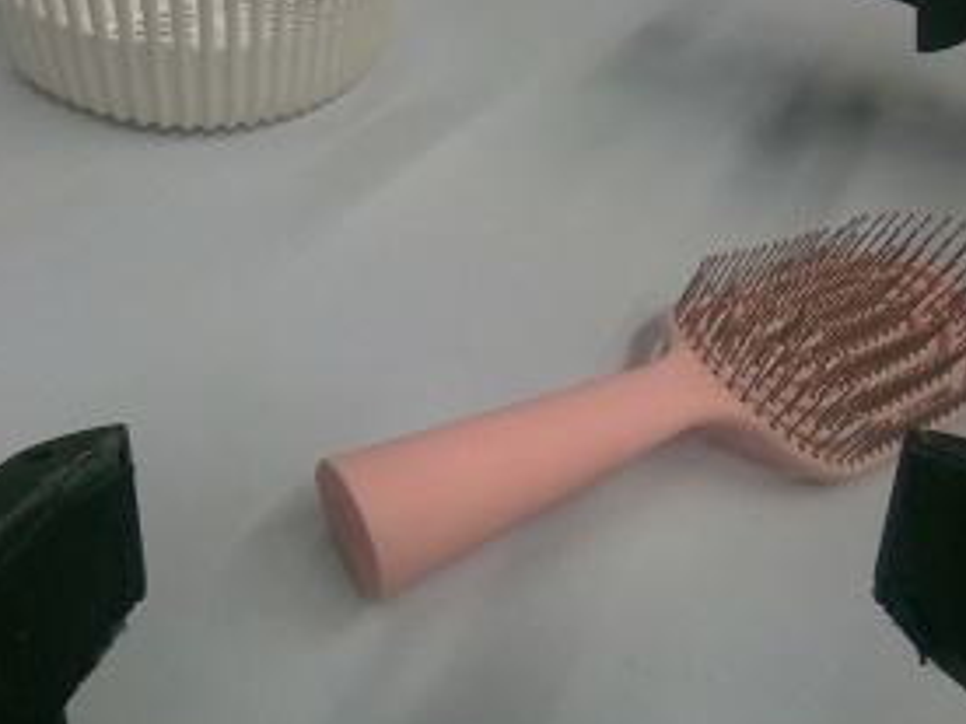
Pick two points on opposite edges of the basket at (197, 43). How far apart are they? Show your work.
Actual span ≈ 12.5 cm
Edge pixels: (12, 57), (376, 57)
Apparent span = 376 − 12 = 364 px
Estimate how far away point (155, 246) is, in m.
0.224
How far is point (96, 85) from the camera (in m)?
0.241
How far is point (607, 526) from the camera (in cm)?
18.9
